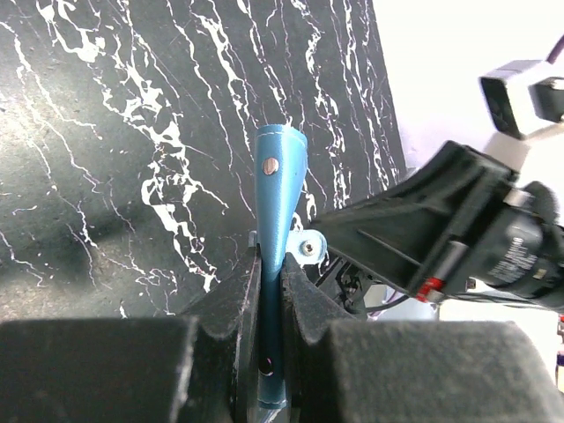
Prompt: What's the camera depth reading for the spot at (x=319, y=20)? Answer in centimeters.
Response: 46.8 cm

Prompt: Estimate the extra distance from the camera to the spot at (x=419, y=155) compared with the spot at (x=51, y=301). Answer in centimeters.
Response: 49.8 cm

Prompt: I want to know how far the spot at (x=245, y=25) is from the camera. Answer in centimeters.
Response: 36.1 cm

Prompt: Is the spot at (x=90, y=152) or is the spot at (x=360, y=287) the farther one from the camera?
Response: the spot at (x=360, y=287)

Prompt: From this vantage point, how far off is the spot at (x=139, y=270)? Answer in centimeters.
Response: 27.1 cm

